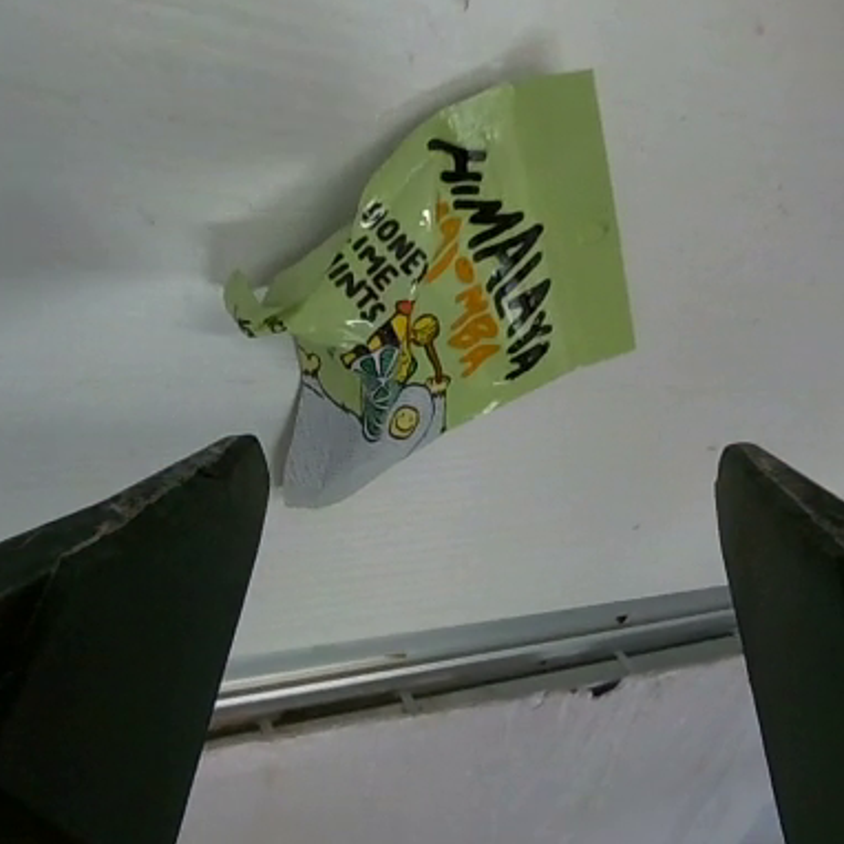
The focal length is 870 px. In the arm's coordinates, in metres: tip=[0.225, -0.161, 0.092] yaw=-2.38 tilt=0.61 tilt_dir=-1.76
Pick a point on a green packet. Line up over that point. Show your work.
Green packet: at (447, 288)
Where the gripper would land: (376, 329)
Error right in the picture ≈ 0.023 m
Error up in the picture ≈ -0.001 m
Picture right, in the arm's axes = (cos(yaw), sin(yaw)) = (cos(-2.38), sin(-2.38)) = (-0.724, -0.690)
Picture up, in the arm's axes = (-sin(yaw), cos(yaw)) = (0.690, -0.724)
Move = error right · picture right + error up · picture up = 0.023 · (-0.724, -0.690) + (-0.001) · (0.690, -0.724) = (-0.017, -0.015) m
Goal = tip + move = (0.225, -0.161) + (-0.017, -0.015) = (0.208, -0.176) m
Length of the move = √((-0.017)² + (-0.015)²) = 0.023 m
Lined up already (within 0.02 m)? 0.023 ≥ 0.02, so no
